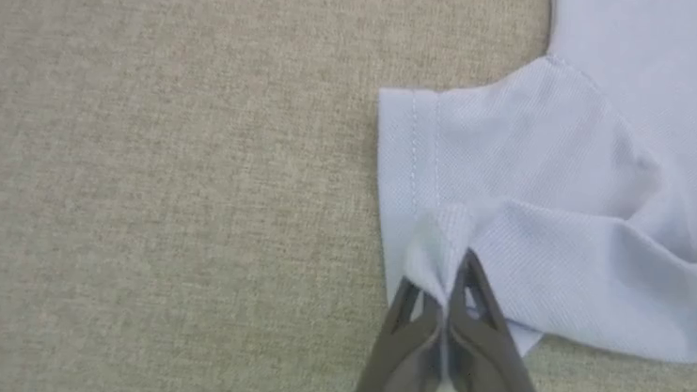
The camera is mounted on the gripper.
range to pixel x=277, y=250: 0.144 m
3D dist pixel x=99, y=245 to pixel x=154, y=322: 0.028 m
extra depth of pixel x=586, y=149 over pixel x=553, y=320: 0.023 m
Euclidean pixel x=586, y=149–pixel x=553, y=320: 0.062 m
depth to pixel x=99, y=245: 0.144 m
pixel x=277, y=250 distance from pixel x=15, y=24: 0.113 m
